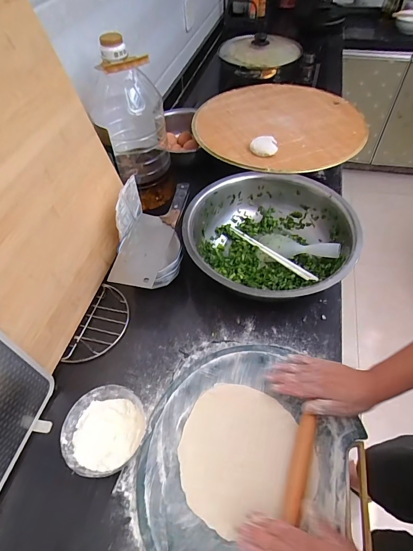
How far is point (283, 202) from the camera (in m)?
0.623
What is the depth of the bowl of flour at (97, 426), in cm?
48.9
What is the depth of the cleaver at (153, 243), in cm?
66.4
